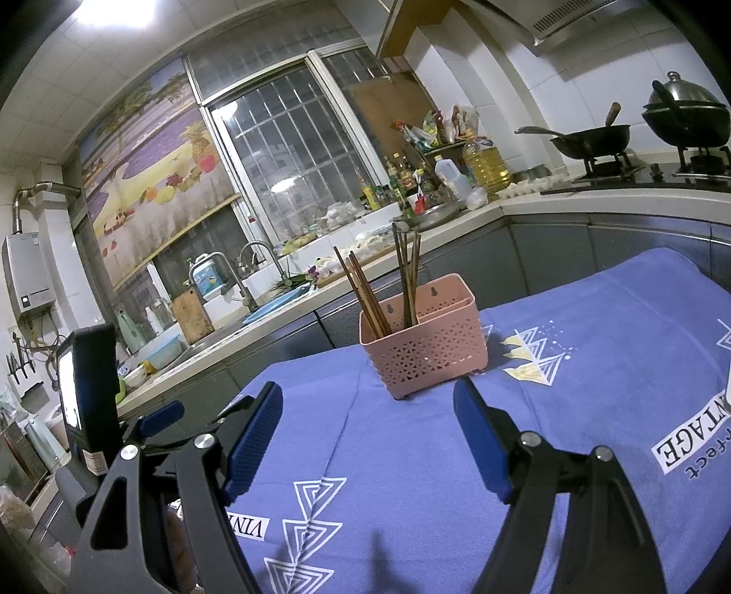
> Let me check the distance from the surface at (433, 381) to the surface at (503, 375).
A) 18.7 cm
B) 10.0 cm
B
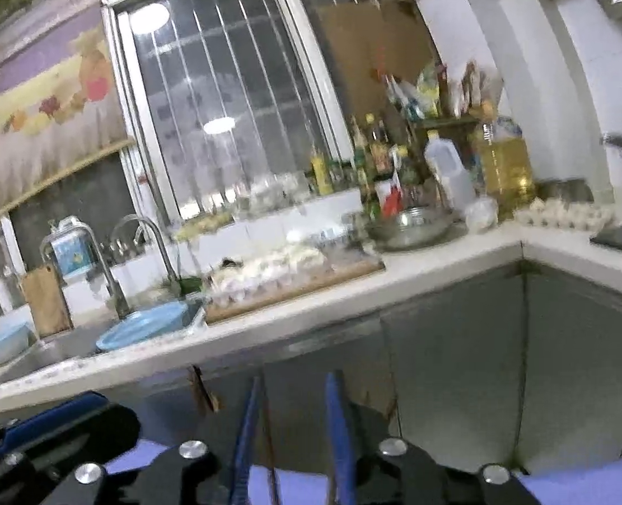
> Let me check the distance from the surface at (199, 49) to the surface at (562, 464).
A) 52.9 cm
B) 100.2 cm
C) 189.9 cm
C
